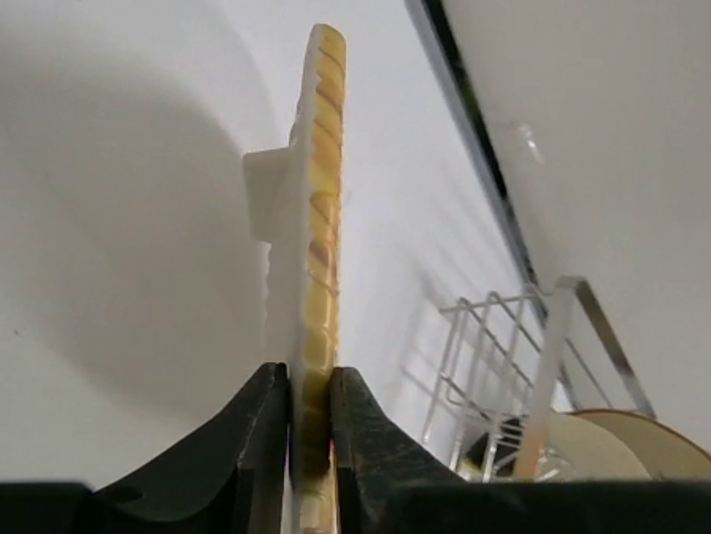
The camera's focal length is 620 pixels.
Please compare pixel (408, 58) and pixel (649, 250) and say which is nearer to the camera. pixel (408, 58)
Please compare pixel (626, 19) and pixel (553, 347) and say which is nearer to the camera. pixel (553, 347)
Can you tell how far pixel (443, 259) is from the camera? 0.497 m
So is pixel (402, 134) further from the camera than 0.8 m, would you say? no
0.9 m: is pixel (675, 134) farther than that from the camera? no
